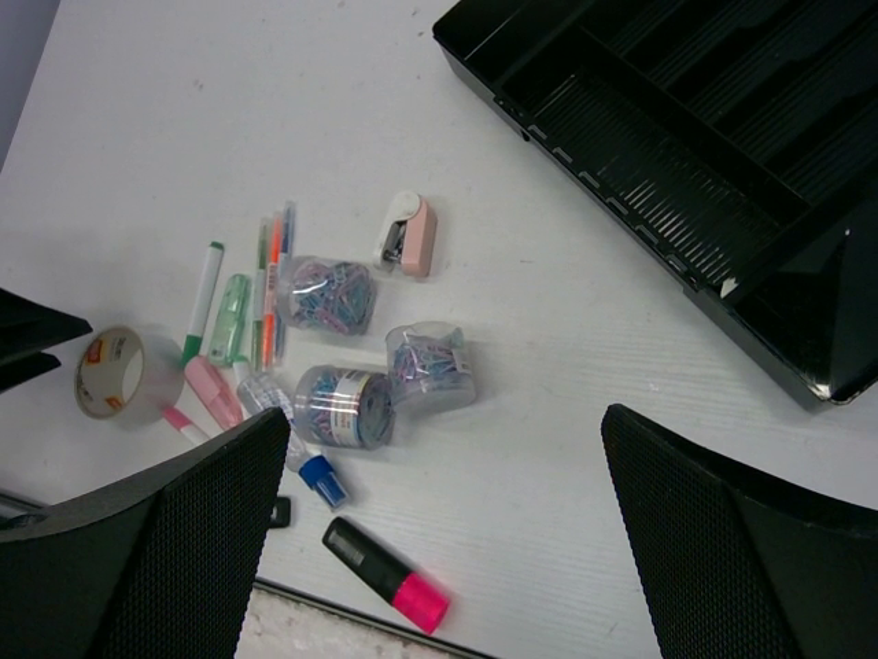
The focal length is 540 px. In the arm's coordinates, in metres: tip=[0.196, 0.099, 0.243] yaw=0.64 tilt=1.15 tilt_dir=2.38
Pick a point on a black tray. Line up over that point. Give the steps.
Black tray: at (718, 120)
Where the gripper would land: (575, 443)
Offset right in the picture ≈ 0.111 m
Offset up in the picture ≈ 0.211 m
Picture right, in the arm's axes = (cos(yaw), sin(yaw)) = (cos(0.64), sin(0.64)) = (0.802, 0.597)
Picture up, in the arm's axes = (-sin(yaw), cos(yaw)) = (-0.597, 0.802)
Move = offset right · picture right + offset up · picture up = 0.111 · (0.802, 0.597) + 0.211 · (-0.597, 0.802) = (-0.037, 0.235) m
Goal = tip + move = (0.196, 0.099) + (-0.037, 0.235) = (0.159, 0.334) m
Length of the move = √((-0.037)² + 0.235²) = 0.238 m
Lined up before the move (within 0.02 m)? 0.238 ≥ 0.02, so no
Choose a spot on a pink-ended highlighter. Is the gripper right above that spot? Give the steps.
Pink-ended highlighter: at (401, 586)
Where the gripper would land: (575, 443)
Offset right in the picture ≈ -0.118 m
Offset up in the picture ≈ -0.095 m
Picture right, in the arm's axes = (cos(yaw), sin(yaw)) = (cos(0.64), sin(0.64)) = (0.802, 0.597)
Picture up, in the arm's axes = (-sin(yaw), cos(yaw)) = (-0.597, 0.802)
Move = offset right · picture right + offset up · picture up = -0.118 · (0.802, 0.597) + (-0.095) · (-0.597, 0.802) = (-0.038, -0.147) m
Goal = tip + move = (0.196, 0.099) + (-0.038, -0.147) = (0.158, -0.048) m
Length of the move = √((-0.038)² + (-0.147)²) = 0.152 m
Lined up (within 0.02 m)? 0.152 ≥ 0.02, so no
